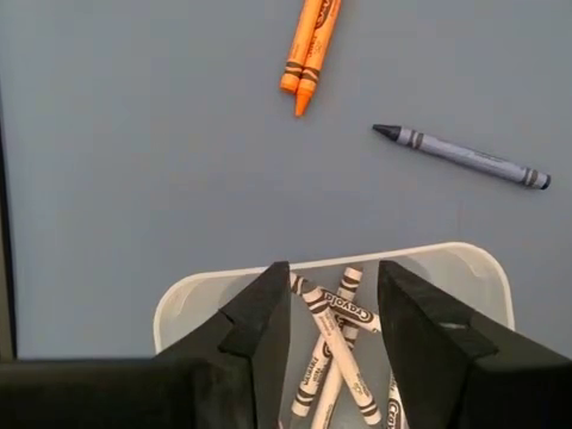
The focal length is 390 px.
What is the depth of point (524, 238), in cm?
20.1
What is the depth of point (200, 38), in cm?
20.1
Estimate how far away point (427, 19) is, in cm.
19.8
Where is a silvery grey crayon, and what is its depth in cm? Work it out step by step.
Position in the image: (462, 155)
Endpoints: (373, 125), (549, 184)
Apparent size = √((549 - 373)² + (184 - 125)²) = 186 px
Physical size ≈ 9.3 cm
Depth = focal length · physical size / apparent size = 390 · 9.3 / 186 = 19.5 cm
